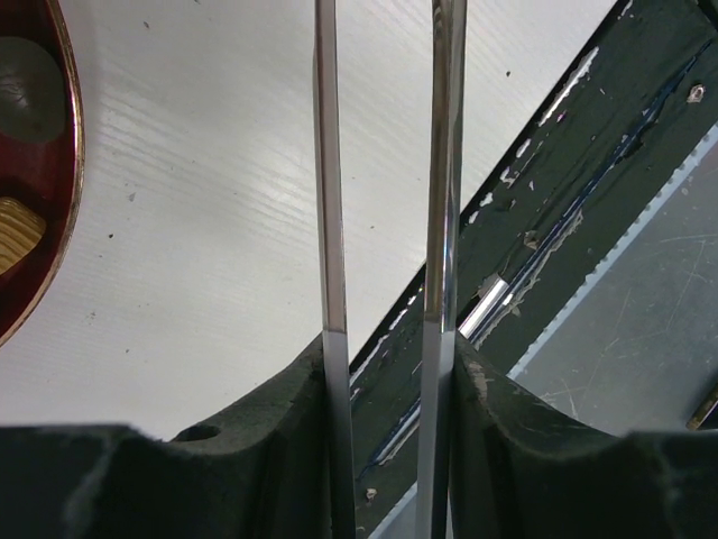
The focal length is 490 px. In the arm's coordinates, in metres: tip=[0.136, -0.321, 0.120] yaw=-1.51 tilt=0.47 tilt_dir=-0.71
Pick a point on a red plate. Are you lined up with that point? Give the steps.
Red plate: pixel (30, 173)
Spot straight below the gripper: (316, 197)
Error right in the picture ≈ -0.111 m
Error up in the picture ≈ 0.029 m
Picture right, in the arm's axes = (cos(yaw), sin(yaw)) = (cos(-1.51), sin(-1.51)) = (0.061, -0.998)
Picture up, in the arm's axes = (-sin(yaw), cos(yaw)) = (0.998, 0.061)
Move = error right × picture right + error up × picture up = -0.111 × (0.061, -0.998) + 0.029 × (0.998, 0.061) = (0.022, 0.113) m
Goal = tip + move = (0.136, -0.321) + (0.022, 0.113) = (0.158, -0.208) m
Distance to move = √(0.022² + 0.113²) = 0.115 m
Lined up (within 0.02 m)? 0.115 ≥ 0.02, so no
